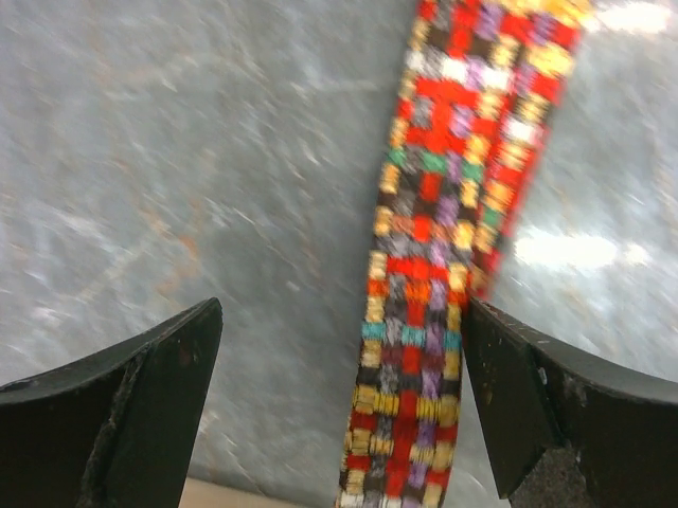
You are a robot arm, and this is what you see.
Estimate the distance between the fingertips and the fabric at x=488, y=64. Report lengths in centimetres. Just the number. 9.2
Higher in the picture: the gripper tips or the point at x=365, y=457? the gripper tips
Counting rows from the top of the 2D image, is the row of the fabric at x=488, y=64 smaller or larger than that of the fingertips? smaller
